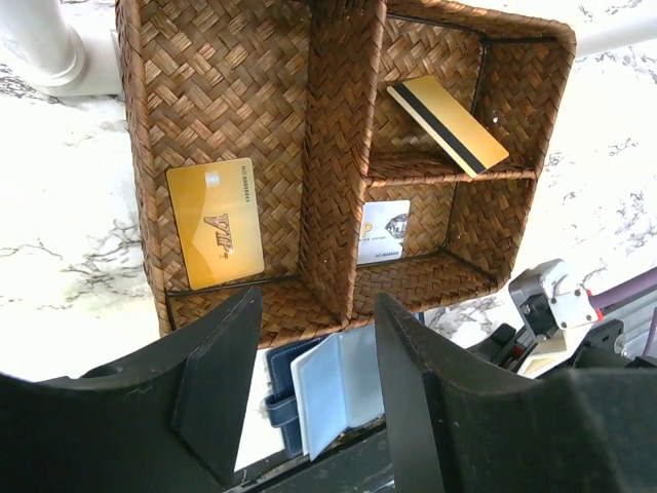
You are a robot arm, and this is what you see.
Which lateral direction should the end effector move to get clear of the wicker tray at (274,82)?
right
Horizontally in the frame, is the tan credit card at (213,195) to the right or left of the hand?
left
For moving the wicker tray at (274,82) to the tan credit card, state the direction in the image: up or down.
down
